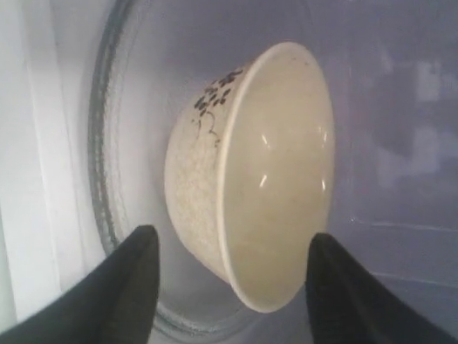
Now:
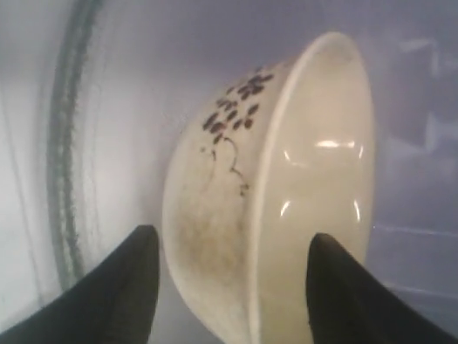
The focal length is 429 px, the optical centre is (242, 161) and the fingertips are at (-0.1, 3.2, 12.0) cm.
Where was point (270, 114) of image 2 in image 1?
[235, 93]
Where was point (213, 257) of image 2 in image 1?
[196, 190]
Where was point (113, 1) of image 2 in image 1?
[135, 16]
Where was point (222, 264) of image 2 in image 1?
[202, 195]
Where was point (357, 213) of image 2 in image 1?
[322, 186]
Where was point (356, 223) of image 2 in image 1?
[320, 194]
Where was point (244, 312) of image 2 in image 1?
[215, 225]
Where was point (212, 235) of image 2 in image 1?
[196, 176]
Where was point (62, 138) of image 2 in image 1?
[98, 107]
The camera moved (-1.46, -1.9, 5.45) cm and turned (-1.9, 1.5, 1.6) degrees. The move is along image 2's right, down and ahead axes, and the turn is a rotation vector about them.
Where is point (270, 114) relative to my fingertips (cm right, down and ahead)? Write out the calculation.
Same point in image 1: (235, 93)
Lens distortion: small
With the camera's turn undone = (235, 93) rotated by (1.9, -1.5, -1.6) degrees = (222, 79)
Shift in x = 222 − 270 = -48 px
Pixels from centre = 222 − 242 = -20 px
Depth = (focal length × move right − pixels from centre × move ahead) ÷ shift = (429 × (-1.46) − (-20) × 5.45) ÷ (-48) = (-626.34 − (-109)) ÷ (-48) = -517.34 ÷ (-48) = 10.8 cm
Right of the camera = (x − centre x) × depth ÷ focal length = (270 − 242) × 10.8 ÷ 429 = 0.7 cm
Down from the camera = (y − centre y) × depth ÷ focal length = (114 − 161) × 10.8 ÷ 429 = -1.2 cm
Offset = (right, down, depth) − fingertips = (0.7, -1.2, 10.8) − (-0.1, 3.2, 12.0) = (0.8, -4.4, -1.2) cm
Would closing now pinch that exact spot? no
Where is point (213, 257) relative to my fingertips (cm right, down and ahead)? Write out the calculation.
Same point in image 1: (196, 190)
Lens distortion: small
With the camera's turn undone = (196, 190) rotated by (1.9, -1.5, -1.6) degrees = (185, 177)
Shift in y = 177 − 257 = -80 px
Pixels from centre = 177 − 161 = 16 px
Depth = (focal length × move down − pixels from centre × move ahead) ÷ shift = (429 × (-1.9) − 16 × 5.45) ÷ (-80) = (-815.1 − 87.2) ÷ (-80) = -902.3 ÷ (-80) = 11.3 cm
Right of the camera = (x − centre x) × depth ÷ focal length = (213 − 242) × 11.3 ÷ 429 = -0.8 cm
Down from the camera = (y − centre y) × depth ÷ focal length = (257 − 161) × 11.3 ÷ 429 = 2.5 cm
Offset = (right, down, depth) − fingertips = (-0.8, 2.5, 11.3) − (-0.1, 3.2, 12.0) = (-0.7, -0.7, -0.7) cm
Would closing now pinch that exact spot? yes
